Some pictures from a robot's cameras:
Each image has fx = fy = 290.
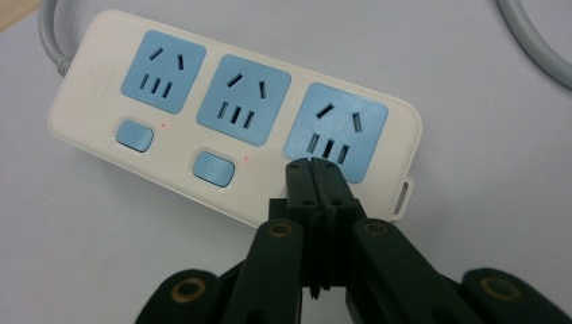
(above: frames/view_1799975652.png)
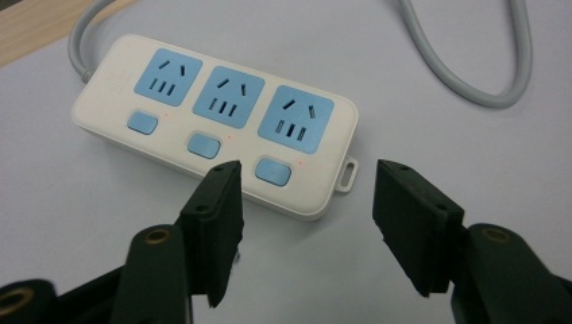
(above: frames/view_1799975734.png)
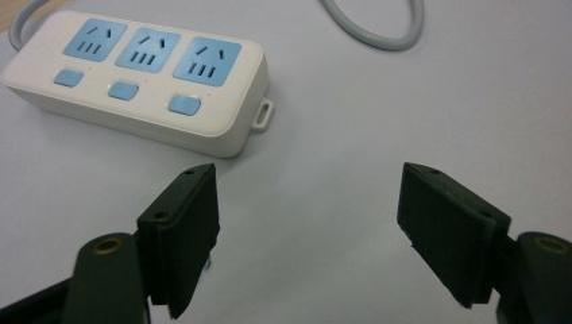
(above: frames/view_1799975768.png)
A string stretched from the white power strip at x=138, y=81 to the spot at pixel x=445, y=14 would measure 22 cm.
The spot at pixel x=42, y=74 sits 19 cm from the camera.
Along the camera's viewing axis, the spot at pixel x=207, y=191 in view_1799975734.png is 8 cm out.
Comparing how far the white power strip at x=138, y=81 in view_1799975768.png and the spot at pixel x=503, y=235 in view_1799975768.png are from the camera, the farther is the white power strip at x=138, y=81 in view_1799975768.png.
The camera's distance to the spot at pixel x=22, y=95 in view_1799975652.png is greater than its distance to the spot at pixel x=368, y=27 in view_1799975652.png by 3 cm.
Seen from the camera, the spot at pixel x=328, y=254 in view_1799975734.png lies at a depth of 17 cm.
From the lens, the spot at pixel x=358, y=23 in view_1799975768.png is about 22 cm away.
